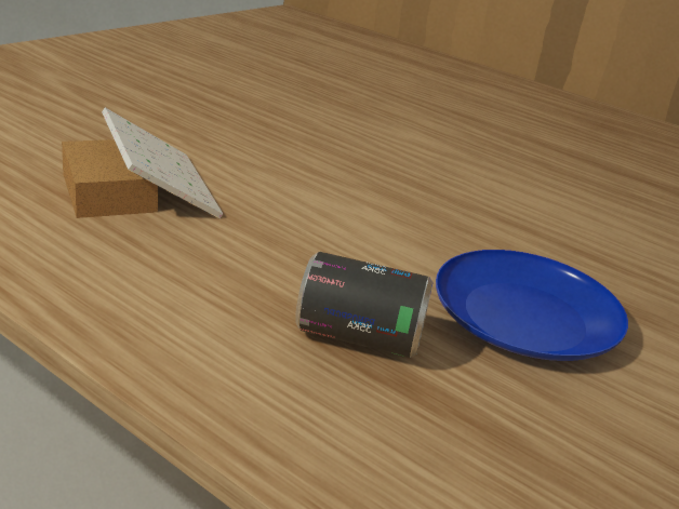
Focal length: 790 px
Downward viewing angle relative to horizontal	29°
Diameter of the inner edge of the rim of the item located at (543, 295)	18.7 centimetres
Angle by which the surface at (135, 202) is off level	90°
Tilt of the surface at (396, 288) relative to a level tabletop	25°
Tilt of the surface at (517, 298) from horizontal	0°
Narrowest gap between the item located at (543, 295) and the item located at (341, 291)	2.5 centimetres
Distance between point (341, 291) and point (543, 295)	26.6 centimetres
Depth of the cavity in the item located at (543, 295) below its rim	2.2 centimetres
